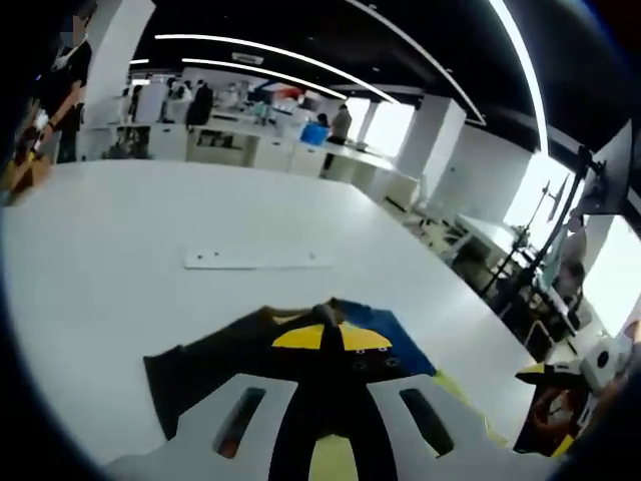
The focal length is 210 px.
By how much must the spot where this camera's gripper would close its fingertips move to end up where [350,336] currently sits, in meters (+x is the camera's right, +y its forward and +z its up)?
(0.013, -0.026, 0.000)

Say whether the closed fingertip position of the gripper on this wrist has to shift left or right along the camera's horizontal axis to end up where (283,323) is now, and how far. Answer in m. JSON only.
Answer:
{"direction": "left", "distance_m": 0.062}

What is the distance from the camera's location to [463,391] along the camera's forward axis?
23.5 cm

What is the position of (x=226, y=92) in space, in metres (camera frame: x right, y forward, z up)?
(-2.622, 4.041, 3.647)

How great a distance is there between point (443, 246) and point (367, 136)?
4403 millimetres

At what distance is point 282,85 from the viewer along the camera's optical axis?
16.039 feet

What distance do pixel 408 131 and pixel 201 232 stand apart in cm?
514.9

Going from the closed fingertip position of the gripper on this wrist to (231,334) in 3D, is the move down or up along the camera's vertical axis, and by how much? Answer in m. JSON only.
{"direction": "down", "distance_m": 0.077}

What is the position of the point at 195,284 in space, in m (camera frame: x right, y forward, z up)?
(-0.206, 0.275, -0.074)

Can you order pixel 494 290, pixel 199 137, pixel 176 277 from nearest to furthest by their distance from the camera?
pixel 176 277
pixel 494 290
pixel 199 137

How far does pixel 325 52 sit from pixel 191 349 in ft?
17.167

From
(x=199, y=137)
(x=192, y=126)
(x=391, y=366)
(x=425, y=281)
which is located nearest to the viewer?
(x=391, y=366)

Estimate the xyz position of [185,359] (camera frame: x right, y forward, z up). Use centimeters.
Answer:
(-16.7, 17.3, -14.3)

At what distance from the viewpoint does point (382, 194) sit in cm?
311.3

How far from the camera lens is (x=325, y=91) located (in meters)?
5.482

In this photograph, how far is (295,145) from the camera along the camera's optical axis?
2085 millimetres

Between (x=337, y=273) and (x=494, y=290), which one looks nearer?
(x=337, y=273)

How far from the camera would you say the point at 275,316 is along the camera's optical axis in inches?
11.22

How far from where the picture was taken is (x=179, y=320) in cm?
21.4

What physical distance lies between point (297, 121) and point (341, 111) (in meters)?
2.561

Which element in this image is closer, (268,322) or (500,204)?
(268,322)

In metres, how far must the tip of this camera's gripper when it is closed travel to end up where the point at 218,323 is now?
0.197

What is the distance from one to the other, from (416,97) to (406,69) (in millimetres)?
1316

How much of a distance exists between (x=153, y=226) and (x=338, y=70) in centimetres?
526.8

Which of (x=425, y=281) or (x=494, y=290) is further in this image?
(x=494, y=290)

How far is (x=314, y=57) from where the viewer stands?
3.753 meters

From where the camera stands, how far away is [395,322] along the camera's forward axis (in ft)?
1.136
